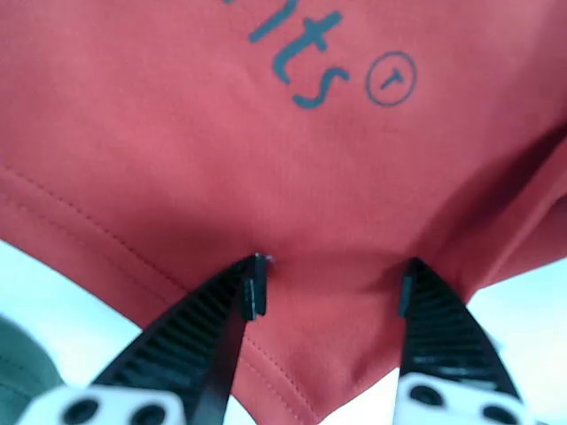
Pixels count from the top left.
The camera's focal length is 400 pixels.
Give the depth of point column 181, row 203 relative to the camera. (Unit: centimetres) 10.7
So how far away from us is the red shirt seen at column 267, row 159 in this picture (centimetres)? 10.3
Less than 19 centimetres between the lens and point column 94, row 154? yes
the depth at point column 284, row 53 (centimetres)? 9.0
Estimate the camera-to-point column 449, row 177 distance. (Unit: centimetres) 11.0
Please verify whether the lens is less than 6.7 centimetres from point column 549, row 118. no
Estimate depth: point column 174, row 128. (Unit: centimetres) 9.7
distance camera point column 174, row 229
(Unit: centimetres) 11.1
